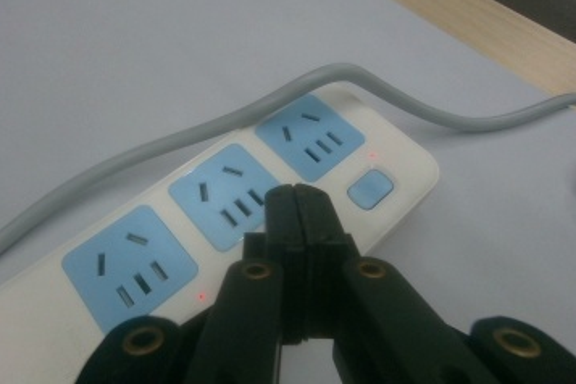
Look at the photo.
<question>If you spun the picture half a turn, which of the power strip or the blue switch button at pixel (373, 186) would sit higher in the frame?</question>
<answer>The power strip</answer>
<question>After trading the spots of the blue switch button at pixel (373, 186) and the power strip, which way would the blue switch button at pixel (373, 186) have moved in the picture, left or right?</question>
<answer>Left</answer>
<question>Does the power strip lie within pixel columns 0 to width / 2?</question>
<answer>Yes</answer>
